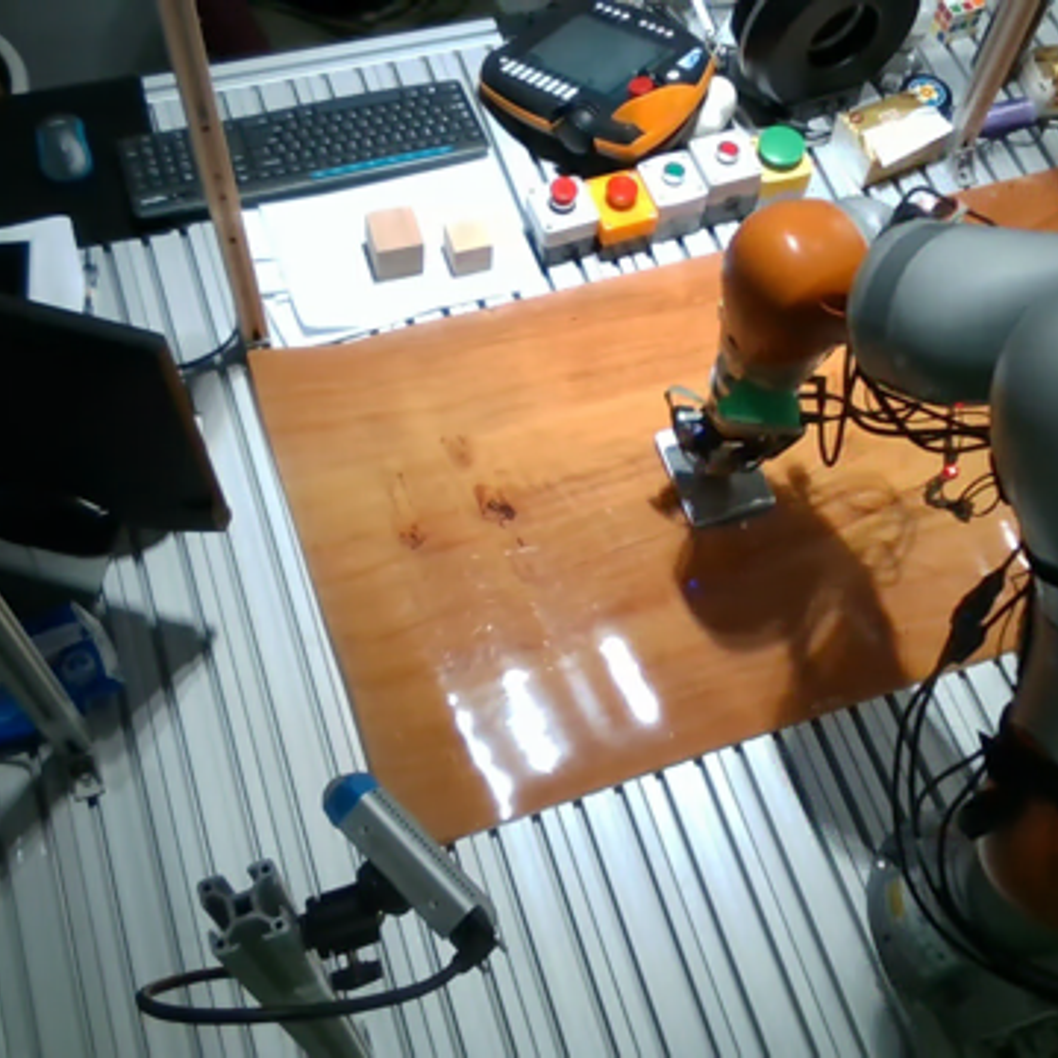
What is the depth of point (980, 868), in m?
0.990
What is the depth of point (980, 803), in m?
0.990
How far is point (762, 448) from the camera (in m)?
1.456
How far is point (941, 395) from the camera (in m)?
0.967
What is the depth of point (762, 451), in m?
1.456
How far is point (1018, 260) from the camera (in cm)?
91.5
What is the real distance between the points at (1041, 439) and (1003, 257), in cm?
19.1
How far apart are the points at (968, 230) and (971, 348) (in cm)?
9.1
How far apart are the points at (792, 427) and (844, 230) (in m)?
0.330
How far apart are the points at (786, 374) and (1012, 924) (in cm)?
50.9
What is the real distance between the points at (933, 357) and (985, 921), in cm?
42.7
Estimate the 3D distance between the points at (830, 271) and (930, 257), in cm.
15.3
